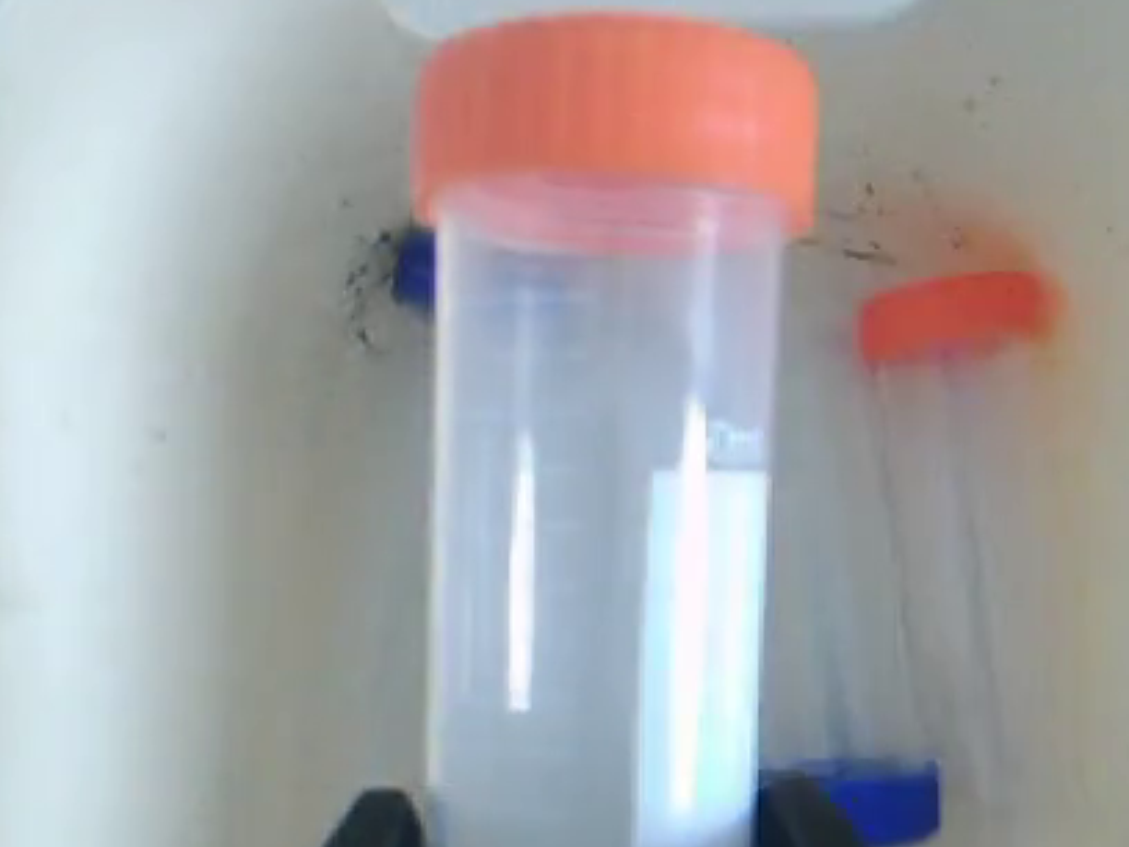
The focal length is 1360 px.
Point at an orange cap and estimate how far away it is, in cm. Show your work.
Pixel: (978, 311)
Opposite edges: (952, 277), (964, 348)
Apparent size = sqrt((964 - 952)**2 + (348 - 277)**2) = 72 px
Real size ~ 1.5 cm
Distance from the camera = focal length * real size / apparent size = 1360 * 1.5 / 72 = 28.3 cm
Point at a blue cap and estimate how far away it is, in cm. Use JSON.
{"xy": [892, 801], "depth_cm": 27.4}
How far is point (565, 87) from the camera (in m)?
0.095
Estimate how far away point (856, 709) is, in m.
0.289
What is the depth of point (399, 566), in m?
0.294
